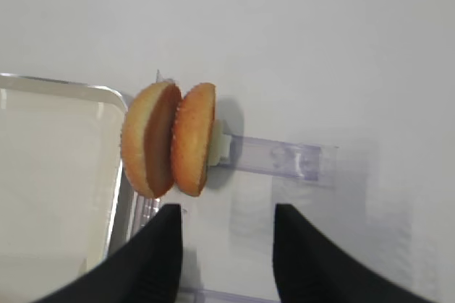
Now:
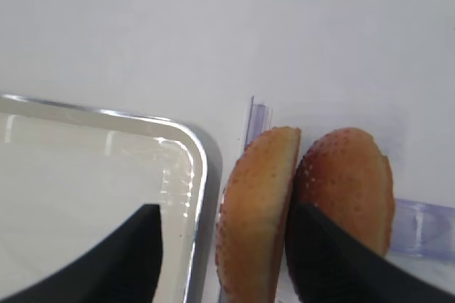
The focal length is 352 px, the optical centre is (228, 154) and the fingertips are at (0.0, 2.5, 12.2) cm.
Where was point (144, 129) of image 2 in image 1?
[91, 95]
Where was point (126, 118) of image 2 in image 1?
[79, 86]
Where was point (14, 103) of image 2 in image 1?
[2, 78]
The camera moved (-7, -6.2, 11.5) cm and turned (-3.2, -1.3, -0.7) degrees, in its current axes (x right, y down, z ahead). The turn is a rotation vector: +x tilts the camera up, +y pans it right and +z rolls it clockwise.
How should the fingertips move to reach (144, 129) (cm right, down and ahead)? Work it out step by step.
Same point in image 1: (91, 95)
Lens distortion: small
Without the rotation = (91, 95) rotated by (3.2, 1.3, 0.7) degrees = (100, 74)
Disparity in y = 74 - 129 = -55 px
Pixels from centre = 74 - 154 = -80 px
Depth = (focal length * move down - pixels from centre * move ahead) / disparity = (352 * (-6.2) - (-80) * 11.5) / (-55) = (-2182.4 - (-920)) / (-55) = -1262.4 / (-55) = 23.0 cm
Right of the camera = (x - centre x) * depth / focal length = (144 - 228) * 23.0 / 352 = -5.5 cm
Down from the camera = (y - centre y) * depth / focal length = (129 - 154) * 23.0 / 352 = -1.6 cm
Offset = (right, down, depth) - fingertips = (-5.5, -1.6, 23.0) - (0.0, 2.5, 12.2) = (-5.5, -4.1, 10.8) cm
Between the fingers? no
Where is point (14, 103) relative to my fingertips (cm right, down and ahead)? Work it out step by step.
Same point in image 1: (2, 78)
Lens distortion: small
Without the rotation = (2, 78) rotated by (3.2, 1.3, 0.7) degrees = (11, 56)
Disparity in y = 56 - 103 = -47 px
Pixels from centre = 56 - 154 = -98 px
Depth = (focal length * move down - pixels from centre * move ahead) / disparity = (352 * (-6.2) - (-98) * 11.5) / (-47) = (-2182.4 - (-1127)) / (-47) = -1055.4 / (-47) = 22.5 cm
Right of the camera ≈ -13.5 cm
Down from the camera ≈ -3.2 cm
Offset = (right, down, depth) - fingertips = (-13.5, -3.2, 22.5) - (0.0, 2.5, 12.2) = (-13.5, -5.7, 10.3) cm
Between the fingers? no
